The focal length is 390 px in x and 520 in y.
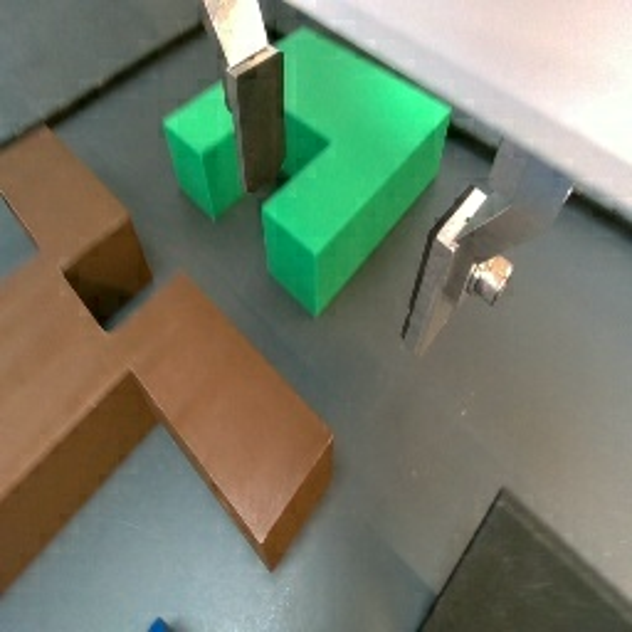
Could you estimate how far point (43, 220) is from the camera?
0.499 ft

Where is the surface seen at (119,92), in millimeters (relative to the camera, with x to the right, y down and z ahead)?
(-124, -112, 252)

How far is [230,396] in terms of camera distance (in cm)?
11.7

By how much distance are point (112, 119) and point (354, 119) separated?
0.508 ft

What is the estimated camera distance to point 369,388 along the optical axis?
0.500 feet

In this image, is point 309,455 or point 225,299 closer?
point 309,455

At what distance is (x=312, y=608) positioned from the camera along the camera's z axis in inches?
4.65

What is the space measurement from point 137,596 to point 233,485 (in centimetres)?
4.8

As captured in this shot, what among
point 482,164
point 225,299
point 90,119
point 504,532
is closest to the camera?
point 504,532

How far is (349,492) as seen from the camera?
5.28 inches

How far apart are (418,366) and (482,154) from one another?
120mm

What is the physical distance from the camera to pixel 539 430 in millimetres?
144

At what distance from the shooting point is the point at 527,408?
0.148m

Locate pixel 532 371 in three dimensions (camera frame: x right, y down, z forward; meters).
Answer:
(0.091, 0.016, 0.156)

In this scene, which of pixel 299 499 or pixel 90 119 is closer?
pixel 299 499

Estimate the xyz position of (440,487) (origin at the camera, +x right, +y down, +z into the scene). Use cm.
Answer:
(4.6, 4.4, 13.5)

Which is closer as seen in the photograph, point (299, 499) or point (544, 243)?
point (299, 499)

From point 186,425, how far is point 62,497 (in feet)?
0.156

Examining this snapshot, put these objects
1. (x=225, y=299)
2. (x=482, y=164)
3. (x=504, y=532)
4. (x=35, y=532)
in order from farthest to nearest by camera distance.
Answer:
(x=482, y=164)
(x=225, y=299)
(x=35, y=532)
(x=504, y=532)

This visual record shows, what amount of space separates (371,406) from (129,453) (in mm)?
91

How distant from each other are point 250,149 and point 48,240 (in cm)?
8.3

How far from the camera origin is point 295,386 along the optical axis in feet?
0.502

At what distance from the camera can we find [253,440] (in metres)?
0.111
